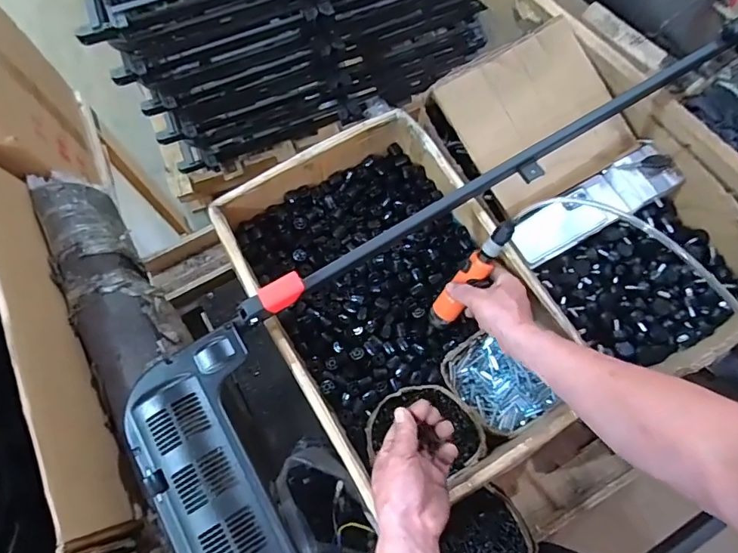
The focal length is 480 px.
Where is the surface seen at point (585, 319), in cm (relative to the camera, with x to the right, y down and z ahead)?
(34.2, 6.7, 75.7)

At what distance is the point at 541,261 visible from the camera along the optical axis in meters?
0.804

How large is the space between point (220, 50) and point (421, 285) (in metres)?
0.965

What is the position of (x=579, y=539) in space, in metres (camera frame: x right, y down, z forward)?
(0.612, 0.763, 1.389)

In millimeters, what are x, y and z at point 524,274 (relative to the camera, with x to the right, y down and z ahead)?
(218, -3, 673)

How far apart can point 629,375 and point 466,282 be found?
26.3 centimetres

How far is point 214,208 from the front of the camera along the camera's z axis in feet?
2.308

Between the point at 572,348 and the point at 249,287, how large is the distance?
1.380ft

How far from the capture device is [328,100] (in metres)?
1.547

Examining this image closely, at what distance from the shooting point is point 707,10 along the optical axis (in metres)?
0.828

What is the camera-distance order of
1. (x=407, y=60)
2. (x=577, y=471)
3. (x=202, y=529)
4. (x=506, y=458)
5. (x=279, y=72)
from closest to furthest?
1. (x=202, y=529)
2. (x=506, y=458)
3. (x=577, y=471)
4. (x=279, y=72)
5. (x=407, y=60)

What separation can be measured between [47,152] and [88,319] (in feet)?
1.001

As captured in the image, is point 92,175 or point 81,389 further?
point 92,175

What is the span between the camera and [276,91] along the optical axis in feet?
4.944

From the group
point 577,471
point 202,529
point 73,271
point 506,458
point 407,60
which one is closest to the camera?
point 202,529

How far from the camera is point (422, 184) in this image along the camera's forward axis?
0.799 m

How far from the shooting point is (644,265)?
78.5cm

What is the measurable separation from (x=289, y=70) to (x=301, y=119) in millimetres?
176

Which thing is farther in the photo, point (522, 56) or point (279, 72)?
point (279, 72)

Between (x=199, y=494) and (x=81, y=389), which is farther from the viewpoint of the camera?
(x=81, y=389)

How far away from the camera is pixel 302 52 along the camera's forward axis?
4.716 feet

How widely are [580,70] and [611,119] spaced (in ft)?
0.335

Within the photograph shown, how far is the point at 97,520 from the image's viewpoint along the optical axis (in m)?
0.529
